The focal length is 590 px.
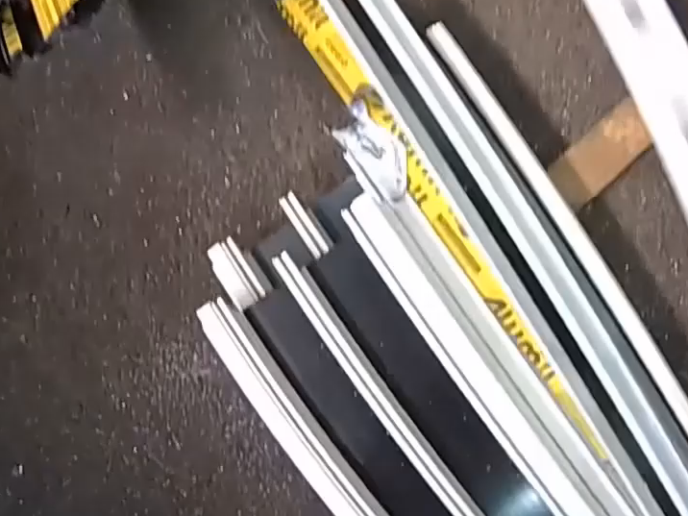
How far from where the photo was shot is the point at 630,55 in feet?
1.962

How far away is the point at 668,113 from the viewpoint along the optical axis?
58.7cm

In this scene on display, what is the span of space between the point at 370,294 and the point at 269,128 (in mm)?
290

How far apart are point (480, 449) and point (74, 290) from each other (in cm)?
65.5

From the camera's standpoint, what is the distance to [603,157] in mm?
747

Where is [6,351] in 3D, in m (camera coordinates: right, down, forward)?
(-0.596, 0.173, 0.908)

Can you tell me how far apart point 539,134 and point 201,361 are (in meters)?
0.583

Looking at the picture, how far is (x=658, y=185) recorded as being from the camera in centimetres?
74.6

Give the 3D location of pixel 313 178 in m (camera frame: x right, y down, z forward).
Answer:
(-0.044, -0.111, 0.826)

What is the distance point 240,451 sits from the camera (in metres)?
0.836

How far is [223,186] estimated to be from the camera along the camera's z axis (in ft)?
2.777

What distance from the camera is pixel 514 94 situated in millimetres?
778

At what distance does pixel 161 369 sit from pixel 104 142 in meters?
0.363

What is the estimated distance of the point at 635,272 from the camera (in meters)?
0.750

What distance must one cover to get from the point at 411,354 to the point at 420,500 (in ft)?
0.625

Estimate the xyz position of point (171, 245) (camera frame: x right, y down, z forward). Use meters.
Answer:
(-0.257, -0.015, 0.857)

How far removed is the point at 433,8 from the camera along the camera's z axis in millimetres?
797
